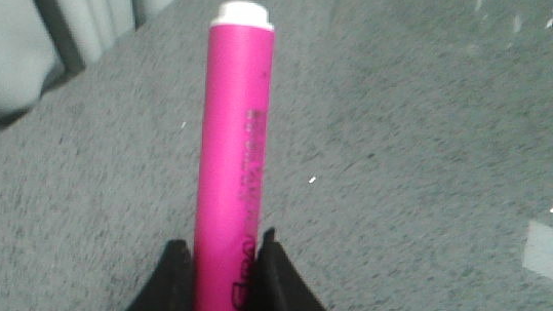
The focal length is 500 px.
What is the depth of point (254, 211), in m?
0.11
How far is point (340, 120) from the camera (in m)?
0.40
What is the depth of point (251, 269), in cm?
10.6
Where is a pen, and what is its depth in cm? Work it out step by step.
Pixel: (234, 187)
Edges: (197, 199), (261, 204)
Apparent size = √((261 − 197)² + (204 − 199)²) = 64 px
Physical size ≈ 1.4 cm
Distance = focal length × physical size ÷ apparent size = 500 × 1.4 ÷ 64 = 10.9 cm
